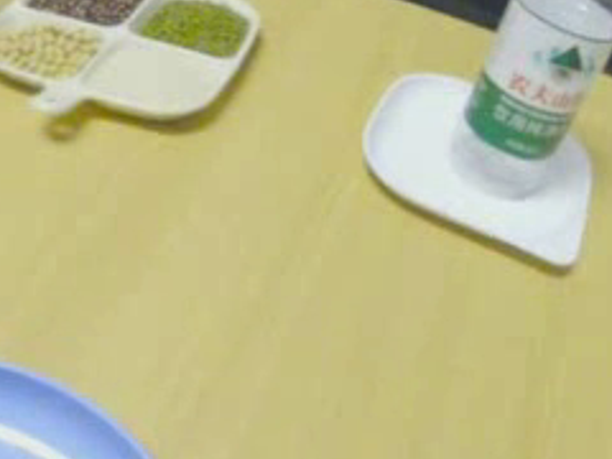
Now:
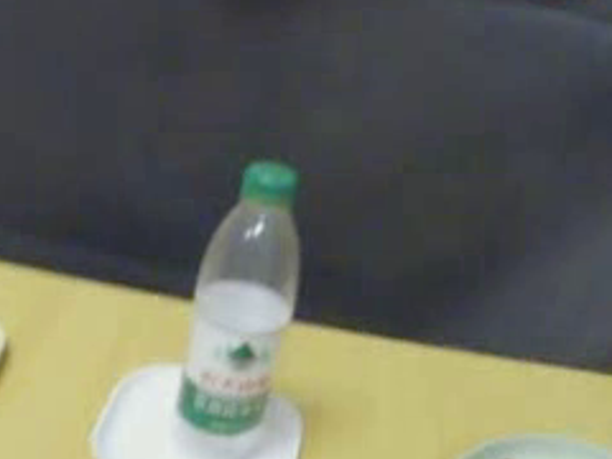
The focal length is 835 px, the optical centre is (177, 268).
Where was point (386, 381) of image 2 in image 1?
out of view
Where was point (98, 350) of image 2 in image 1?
[363, 52]
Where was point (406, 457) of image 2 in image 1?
out of view
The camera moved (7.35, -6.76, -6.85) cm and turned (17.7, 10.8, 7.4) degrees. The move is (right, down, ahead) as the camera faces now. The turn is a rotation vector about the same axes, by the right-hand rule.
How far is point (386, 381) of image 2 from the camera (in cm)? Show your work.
Match in image 1: out of view, so can't triangulate
Depth by eye ≈ 64.7 cm
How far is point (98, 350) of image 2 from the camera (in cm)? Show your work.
Match in image 1: (363, 52)
Lens distortion: too large to triangulate
Depth by eye ≈ 65.3 cm
